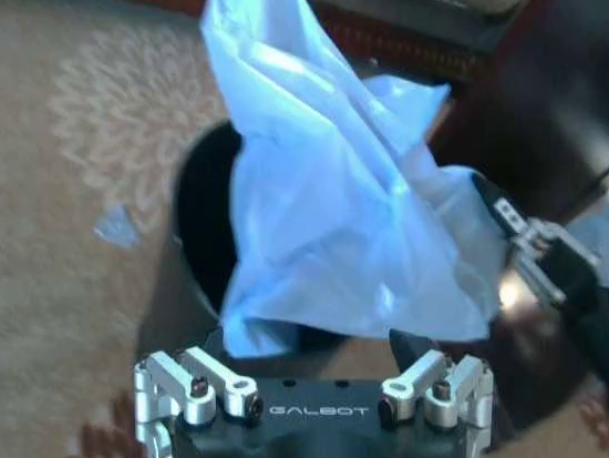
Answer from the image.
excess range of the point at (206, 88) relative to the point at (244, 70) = 525 mm
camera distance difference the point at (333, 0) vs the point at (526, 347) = 259 mm
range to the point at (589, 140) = 562 mm
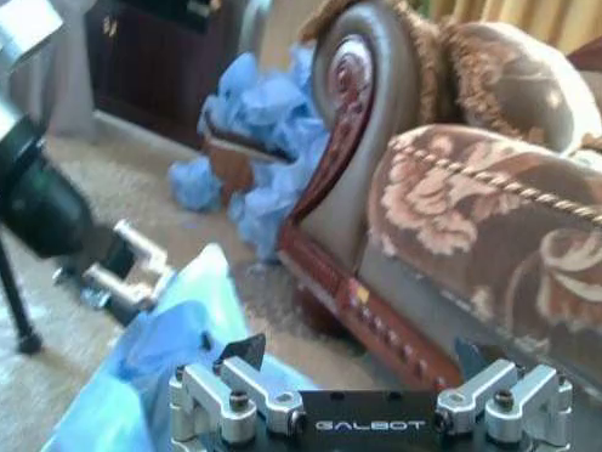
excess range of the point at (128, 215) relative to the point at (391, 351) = 396 mm
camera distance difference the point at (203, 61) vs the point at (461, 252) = 1503 mm
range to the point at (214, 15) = 2071 mm
